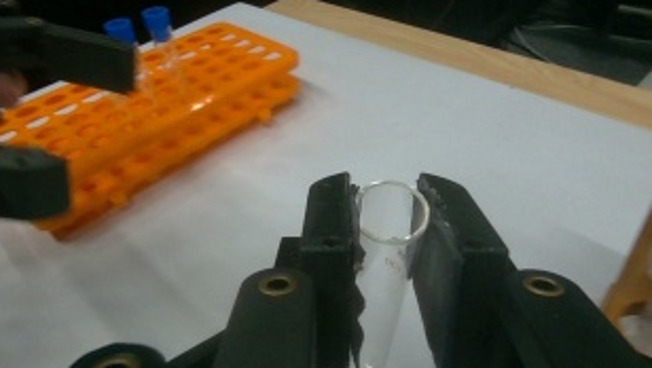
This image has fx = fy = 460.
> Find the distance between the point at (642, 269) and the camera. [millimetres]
Around 161 mm.
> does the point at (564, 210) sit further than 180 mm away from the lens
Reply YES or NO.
YES.
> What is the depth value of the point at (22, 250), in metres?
Around 0.321 m.
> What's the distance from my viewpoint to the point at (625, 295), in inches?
Around 6.1 in.
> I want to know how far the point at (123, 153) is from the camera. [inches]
Around 12.8 in.
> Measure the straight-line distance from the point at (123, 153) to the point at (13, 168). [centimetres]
Around 19.6 cm.
